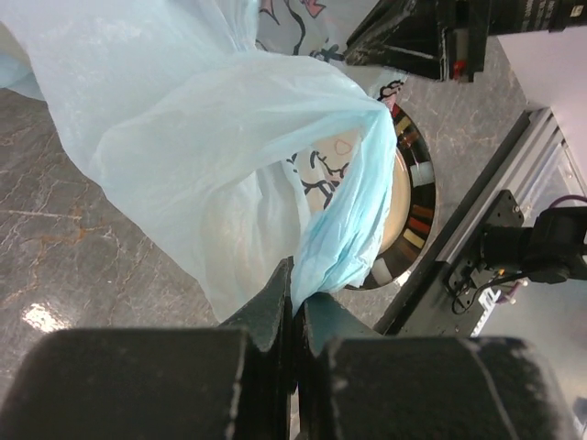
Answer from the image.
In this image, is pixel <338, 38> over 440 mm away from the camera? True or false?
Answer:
false
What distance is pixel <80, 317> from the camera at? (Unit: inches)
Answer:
11.2 in
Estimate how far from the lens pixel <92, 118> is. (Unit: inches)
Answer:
7.9 in
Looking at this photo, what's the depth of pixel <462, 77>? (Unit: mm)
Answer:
242 mm
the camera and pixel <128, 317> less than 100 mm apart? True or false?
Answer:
false
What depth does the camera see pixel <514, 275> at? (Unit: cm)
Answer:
49.5 cm
